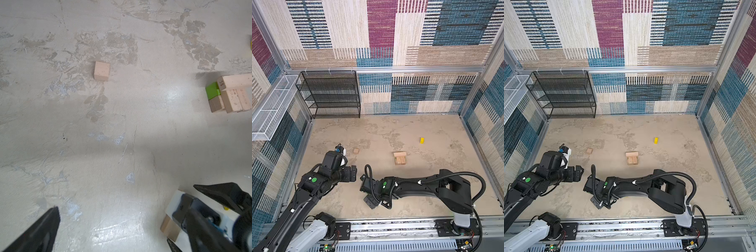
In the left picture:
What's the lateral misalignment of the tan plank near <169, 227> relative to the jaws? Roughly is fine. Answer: Probably 8cm right.
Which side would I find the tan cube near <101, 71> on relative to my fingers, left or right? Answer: Confirmed: left.
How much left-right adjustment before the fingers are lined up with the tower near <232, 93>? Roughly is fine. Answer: 23cm right to line up with the tower near <232, 93>.
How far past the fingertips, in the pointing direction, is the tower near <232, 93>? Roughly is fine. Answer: Something like 22cm.
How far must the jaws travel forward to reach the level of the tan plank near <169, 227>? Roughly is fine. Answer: 8cm along the approach axis.
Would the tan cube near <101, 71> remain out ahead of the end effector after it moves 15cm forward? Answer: Yes.
